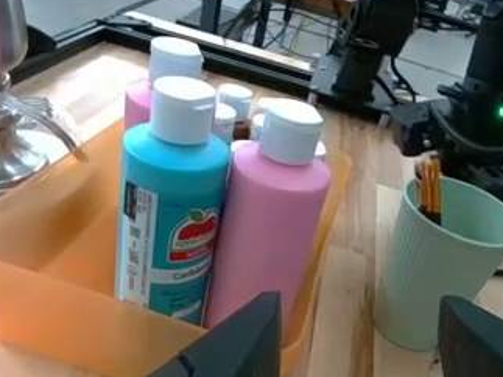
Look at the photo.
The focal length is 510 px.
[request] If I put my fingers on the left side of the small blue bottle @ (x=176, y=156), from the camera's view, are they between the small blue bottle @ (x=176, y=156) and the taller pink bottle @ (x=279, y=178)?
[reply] no
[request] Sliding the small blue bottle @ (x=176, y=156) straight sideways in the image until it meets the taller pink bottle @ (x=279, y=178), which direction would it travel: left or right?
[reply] right
